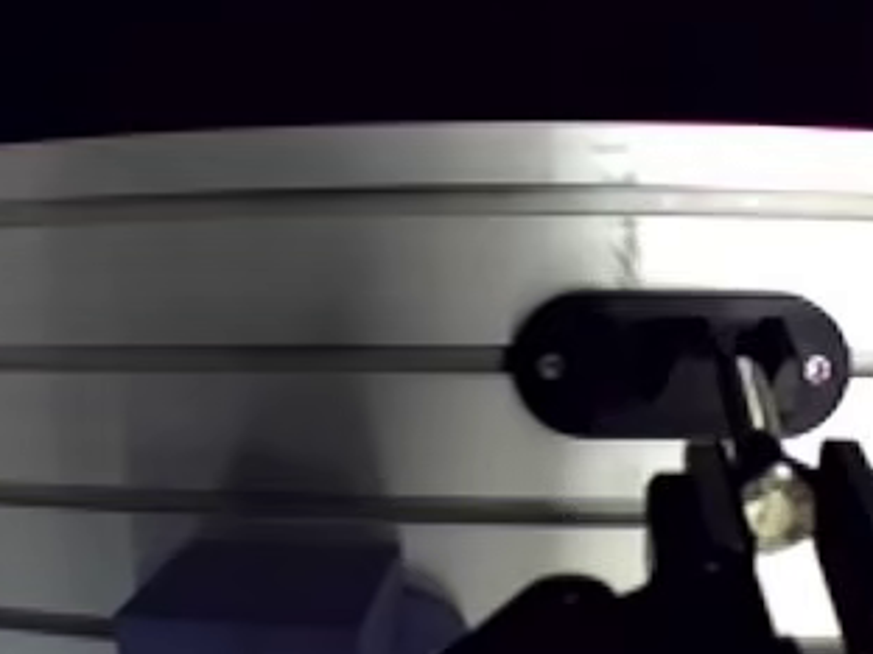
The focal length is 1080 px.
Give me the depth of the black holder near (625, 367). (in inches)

13 inches

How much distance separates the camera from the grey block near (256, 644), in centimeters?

28 centimeters

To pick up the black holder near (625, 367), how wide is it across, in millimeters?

44 millimeters

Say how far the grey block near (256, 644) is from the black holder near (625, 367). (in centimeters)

13 centimeters

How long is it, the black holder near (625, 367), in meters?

0.11 meters

